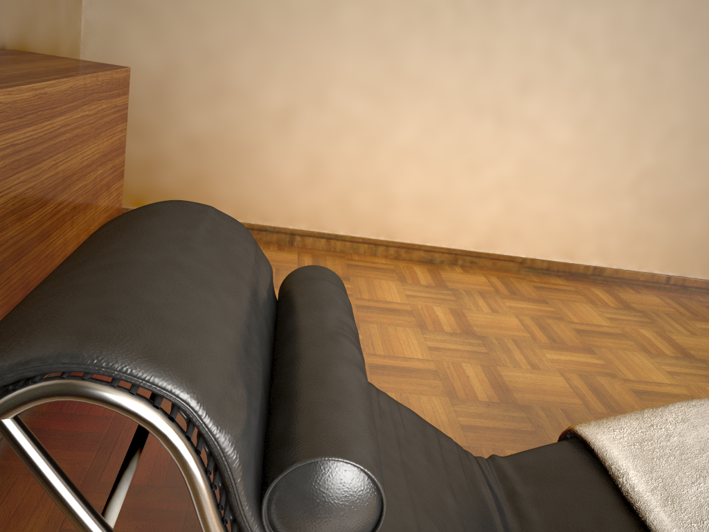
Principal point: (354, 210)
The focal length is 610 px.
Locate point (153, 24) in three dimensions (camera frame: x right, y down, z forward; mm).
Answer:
(-991, -917, 3012)

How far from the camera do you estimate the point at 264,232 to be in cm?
335

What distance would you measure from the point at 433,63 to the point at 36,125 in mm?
2134

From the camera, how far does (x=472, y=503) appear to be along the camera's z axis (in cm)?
108

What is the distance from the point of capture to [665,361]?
8.78ft

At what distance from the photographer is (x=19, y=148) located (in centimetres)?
143

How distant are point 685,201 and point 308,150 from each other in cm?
219

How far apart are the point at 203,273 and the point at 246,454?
0.27 meters

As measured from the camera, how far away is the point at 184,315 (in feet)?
2.25

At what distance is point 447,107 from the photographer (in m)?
3.26

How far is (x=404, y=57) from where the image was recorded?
316 cm

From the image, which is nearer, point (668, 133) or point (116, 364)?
point (116, 364)

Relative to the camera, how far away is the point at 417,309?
9.17ft

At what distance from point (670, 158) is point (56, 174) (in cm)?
315

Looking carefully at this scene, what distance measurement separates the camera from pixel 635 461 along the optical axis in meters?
1.16

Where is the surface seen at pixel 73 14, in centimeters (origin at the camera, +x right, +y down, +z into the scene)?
(-131, -92, 286)

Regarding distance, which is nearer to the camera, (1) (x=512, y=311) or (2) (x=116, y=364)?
(2) (x=116, y=364)

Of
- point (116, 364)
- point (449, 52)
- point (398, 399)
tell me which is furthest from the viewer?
point (449, 52)

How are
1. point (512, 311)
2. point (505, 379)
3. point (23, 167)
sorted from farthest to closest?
point (512, 311), point (505, 379), point (23, 167)

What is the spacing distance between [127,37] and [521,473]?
2688 millimetres

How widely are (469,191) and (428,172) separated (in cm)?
26

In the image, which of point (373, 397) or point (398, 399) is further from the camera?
point (398, 399)

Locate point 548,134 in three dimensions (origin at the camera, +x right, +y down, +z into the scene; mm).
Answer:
(1058, -420, 3344)
